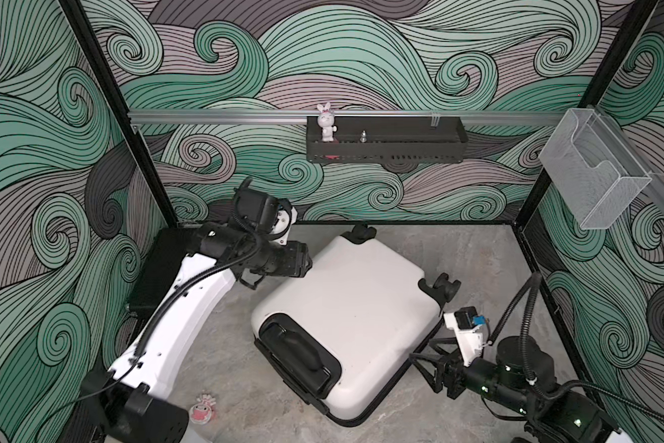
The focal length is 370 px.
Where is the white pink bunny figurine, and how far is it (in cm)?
(325, 117), 90.1 cm
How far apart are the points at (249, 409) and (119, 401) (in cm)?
43.0
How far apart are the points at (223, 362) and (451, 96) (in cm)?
89.7
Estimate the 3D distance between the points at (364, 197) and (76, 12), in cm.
84.7
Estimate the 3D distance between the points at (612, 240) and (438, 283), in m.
0.45
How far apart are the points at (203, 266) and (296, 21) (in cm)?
63.6
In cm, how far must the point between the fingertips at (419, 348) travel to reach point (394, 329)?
6.7
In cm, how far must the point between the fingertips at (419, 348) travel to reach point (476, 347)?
11.7
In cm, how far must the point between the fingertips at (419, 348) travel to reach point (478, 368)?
12.4
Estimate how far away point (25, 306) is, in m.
0.68
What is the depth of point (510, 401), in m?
0.55
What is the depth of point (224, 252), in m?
0.50
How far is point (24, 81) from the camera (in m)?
0.67
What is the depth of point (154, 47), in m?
0.86
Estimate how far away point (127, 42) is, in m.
0.84
